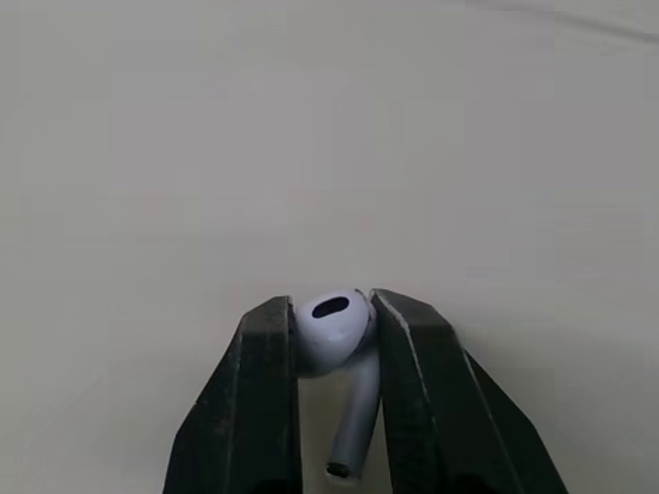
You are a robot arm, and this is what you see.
Input: Pixel (382,383) is how far from pixel (176,472), in cm?
Output: 3.8 cm
Input: At what distance from the camera does pixel (250,319) appear, in cm?
Output: 8.1 cm
Input: What is the depth value of pixel (545,490), in cm?
Output: 6.1 cm
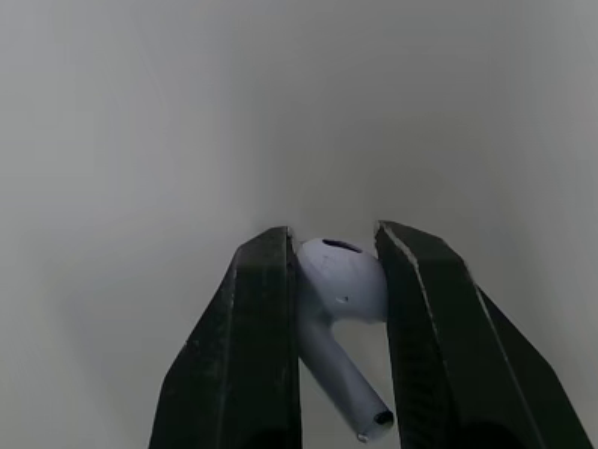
Input: Pixel (476,366) is how far from pixel (292,140), in cm?
Output: 4.7 cm
Input: At what distance from the camera does pixel (371,401) appear, in cm?
Output: 8.5 cm
Input: What is the depth value of pixel (357,375), in cm?
Output: 8.8 cm
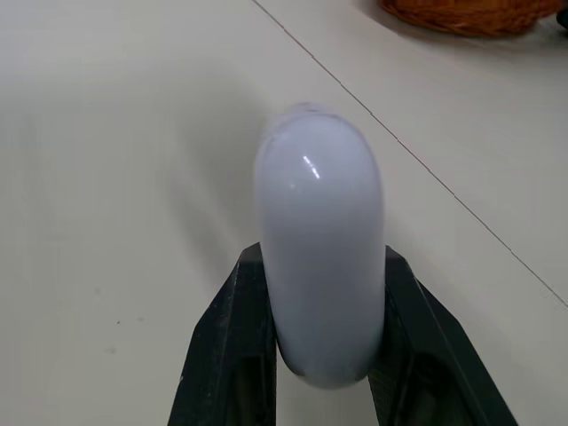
Input: Pixel (244,287) is how far from pixel (352,184), in cm?
Output: 3.0 cm
Input: At what distance from the camera does pixel (352,184) appear, in cm?
Output: 5.9 cm
Input: What is the depth value of pixel (244,287), in cm?
Output: 7.0 cm
